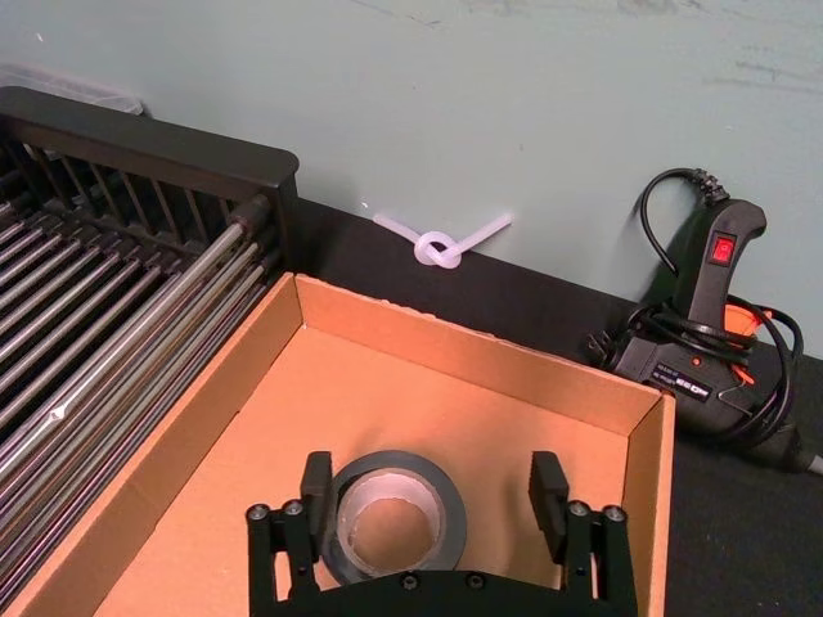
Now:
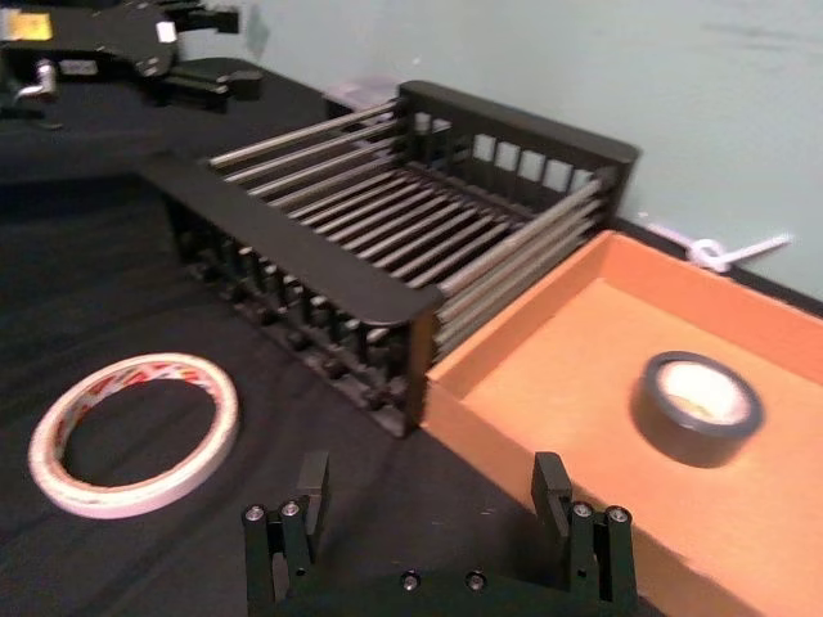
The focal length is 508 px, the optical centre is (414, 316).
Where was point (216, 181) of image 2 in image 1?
out of view
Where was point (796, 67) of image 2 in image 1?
[455, 20]
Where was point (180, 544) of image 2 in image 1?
out of view
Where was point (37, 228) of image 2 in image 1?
out of view
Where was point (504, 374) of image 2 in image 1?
[162, 541]
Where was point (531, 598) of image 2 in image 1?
on the gripper
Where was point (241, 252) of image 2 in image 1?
out of view
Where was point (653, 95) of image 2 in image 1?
[321, 64]
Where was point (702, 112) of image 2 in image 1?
[379, 82]
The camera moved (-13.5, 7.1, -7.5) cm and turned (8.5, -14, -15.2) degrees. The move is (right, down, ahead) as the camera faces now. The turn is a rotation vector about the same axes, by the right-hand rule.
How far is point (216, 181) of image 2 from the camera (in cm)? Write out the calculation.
In image 1: out of view, so can't triangulate
Depth by eye ≈ 28.1 cm
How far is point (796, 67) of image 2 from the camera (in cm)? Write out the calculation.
In image 1: (455, 20)
Lens distortion: small
Corrected for the turn = (455, 20) rotated by (-8.5, 14, 15.2) degrees = (644, 134)
Parallax in x = 644 - 796 = -152 px
Pixels from centre = 644 - 414 = 230 px
Depth = (focal length · move right - pixels from centre · move ahead) / parallax = (508 · (-13.5) - 230 · (-7.5)) / (-152) = (-6858 - (-1725)) / (-152) = -5133 / (-152) = 33.8 cm
